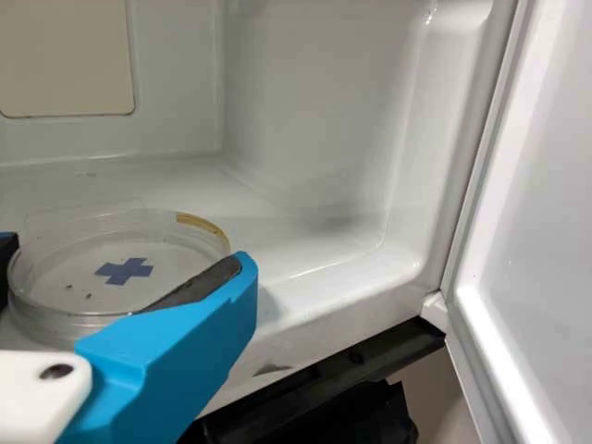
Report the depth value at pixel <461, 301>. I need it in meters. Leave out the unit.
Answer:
0.222
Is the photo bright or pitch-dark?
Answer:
Bright
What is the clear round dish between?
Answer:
The gripper's fingers
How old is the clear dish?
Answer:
I can't tell the dish's age from a photo.
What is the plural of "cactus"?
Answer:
Cacti or cactuses
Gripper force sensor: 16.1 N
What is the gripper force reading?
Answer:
The gripper force reading is 16.1 N.
